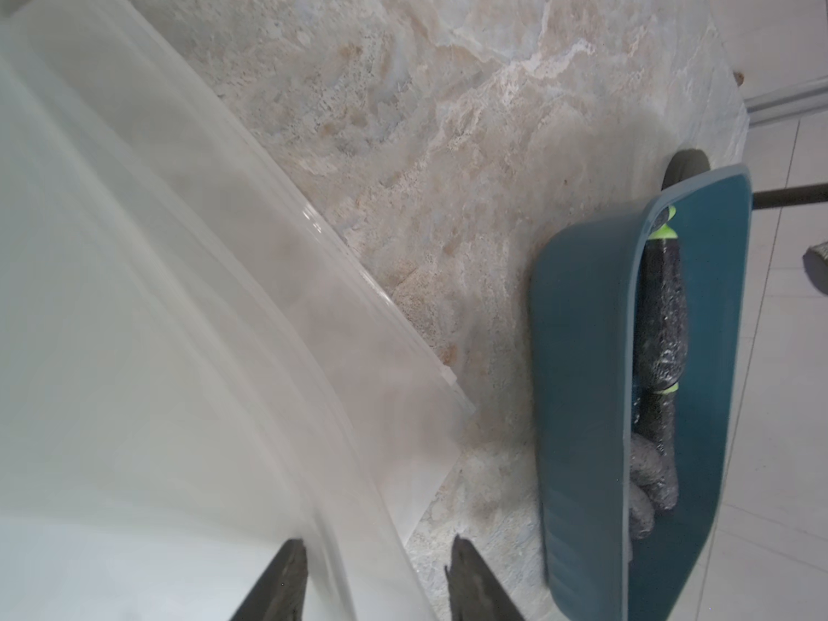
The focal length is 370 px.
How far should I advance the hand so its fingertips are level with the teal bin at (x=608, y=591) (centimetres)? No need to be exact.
9
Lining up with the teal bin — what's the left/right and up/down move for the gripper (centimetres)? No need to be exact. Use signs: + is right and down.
16, 17
